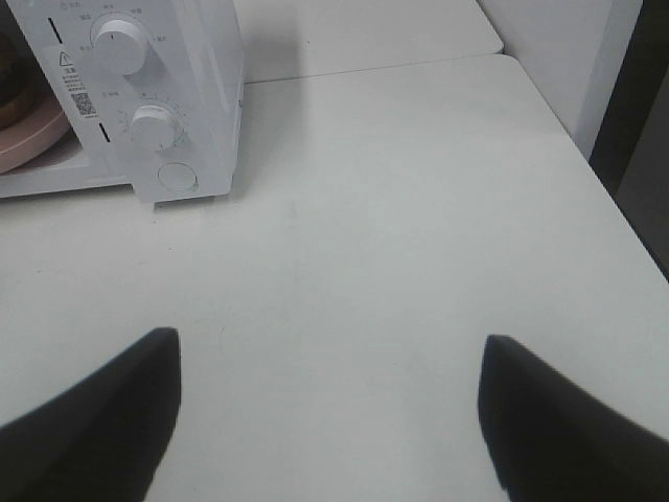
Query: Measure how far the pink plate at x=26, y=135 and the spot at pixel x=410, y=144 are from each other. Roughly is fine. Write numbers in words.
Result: thirty-nine centimetres
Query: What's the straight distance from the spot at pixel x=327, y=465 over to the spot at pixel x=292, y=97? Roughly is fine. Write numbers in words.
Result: forty-five centimetres
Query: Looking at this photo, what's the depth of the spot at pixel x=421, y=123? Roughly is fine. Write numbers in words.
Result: sixty centimetres
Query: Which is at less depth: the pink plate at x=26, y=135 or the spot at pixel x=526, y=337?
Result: the spot at pixel x=526, y=337
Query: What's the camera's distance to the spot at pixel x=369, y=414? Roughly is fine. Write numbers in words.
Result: thirty-eight centimetres
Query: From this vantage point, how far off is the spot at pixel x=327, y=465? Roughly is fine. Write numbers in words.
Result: thirty-five centimetres
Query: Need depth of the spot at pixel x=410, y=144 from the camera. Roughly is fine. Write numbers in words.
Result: fifty-eight centimetres
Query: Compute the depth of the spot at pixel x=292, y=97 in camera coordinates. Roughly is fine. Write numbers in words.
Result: sixty-six centimetres
